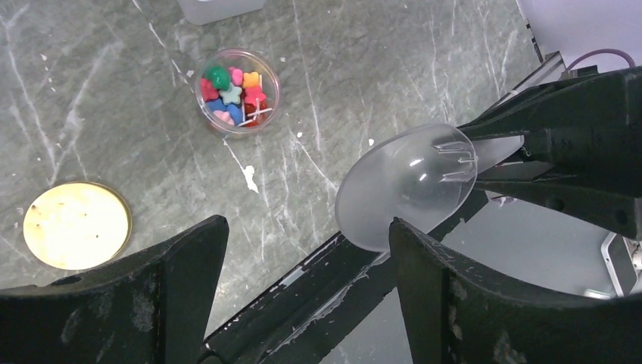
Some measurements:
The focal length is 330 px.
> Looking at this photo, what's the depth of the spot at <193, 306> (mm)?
111
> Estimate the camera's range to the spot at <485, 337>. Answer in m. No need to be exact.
0.06
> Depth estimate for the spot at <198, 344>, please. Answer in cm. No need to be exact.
12
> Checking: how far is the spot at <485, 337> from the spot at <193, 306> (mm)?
90
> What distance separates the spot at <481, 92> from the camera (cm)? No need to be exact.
55
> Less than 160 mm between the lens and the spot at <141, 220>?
No.
